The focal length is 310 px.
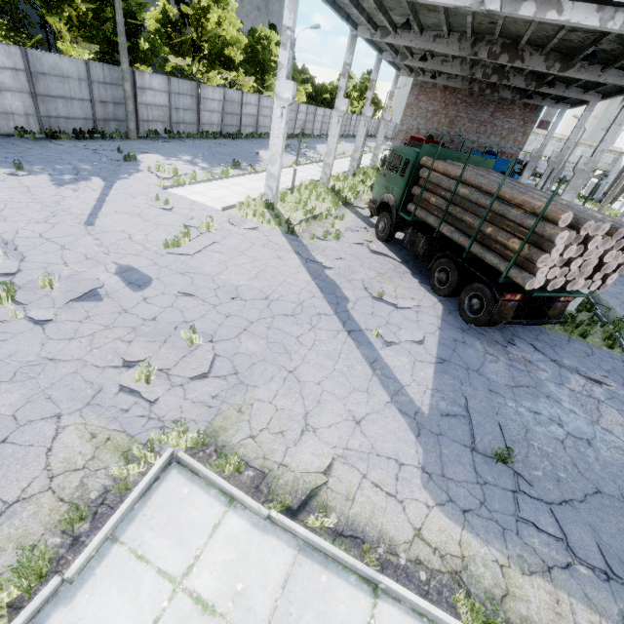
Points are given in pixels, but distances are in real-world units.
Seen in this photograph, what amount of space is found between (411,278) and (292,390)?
716 centimetres

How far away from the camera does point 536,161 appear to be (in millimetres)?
25516

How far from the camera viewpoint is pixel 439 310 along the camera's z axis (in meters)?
9.59

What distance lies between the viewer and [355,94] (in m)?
67.6

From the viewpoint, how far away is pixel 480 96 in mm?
25656

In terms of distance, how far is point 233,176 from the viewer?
696 inches

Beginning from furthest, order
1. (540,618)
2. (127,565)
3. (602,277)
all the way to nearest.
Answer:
1. (602,277)
2. (540,618)
3. (127,565)

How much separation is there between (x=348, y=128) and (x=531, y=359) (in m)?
61.9

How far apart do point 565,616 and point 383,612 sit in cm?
221

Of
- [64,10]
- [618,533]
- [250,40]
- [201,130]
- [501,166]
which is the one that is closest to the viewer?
[618,533]

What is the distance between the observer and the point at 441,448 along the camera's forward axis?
545cm

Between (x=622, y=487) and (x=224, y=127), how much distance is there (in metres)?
33.8

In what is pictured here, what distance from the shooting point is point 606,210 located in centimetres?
4075

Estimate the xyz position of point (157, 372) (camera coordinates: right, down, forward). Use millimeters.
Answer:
(-2744, 1082, 5539)

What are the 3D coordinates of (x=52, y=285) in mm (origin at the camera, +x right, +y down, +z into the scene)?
(-5589, -577, 6711)

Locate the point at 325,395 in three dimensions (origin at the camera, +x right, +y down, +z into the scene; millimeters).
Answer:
(249, 1575, 5895)

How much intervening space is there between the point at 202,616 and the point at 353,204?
17841 mm

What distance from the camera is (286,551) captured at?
3.77 meters

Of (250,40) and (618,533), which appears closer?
(618,533)

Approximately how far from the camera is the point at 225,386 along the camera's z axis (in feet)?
18.4

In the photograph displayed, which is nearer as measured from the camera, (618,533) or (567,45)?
(618,533)

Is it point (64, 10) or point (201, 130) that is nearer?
point (64, 10)

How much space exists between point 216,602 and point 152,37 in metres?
32.8
